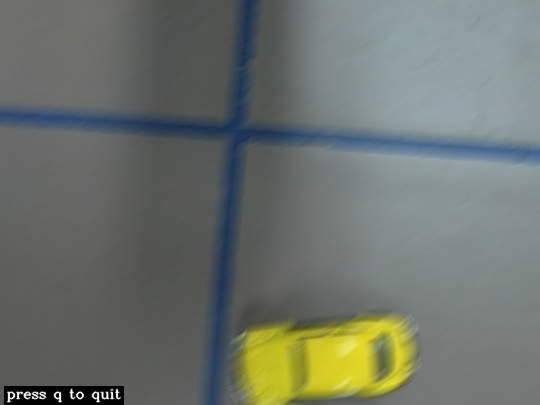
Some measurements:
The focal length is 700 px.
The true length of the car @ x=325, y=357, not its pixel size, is 109 mm.
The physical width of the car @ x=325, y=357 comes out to 44 mm.
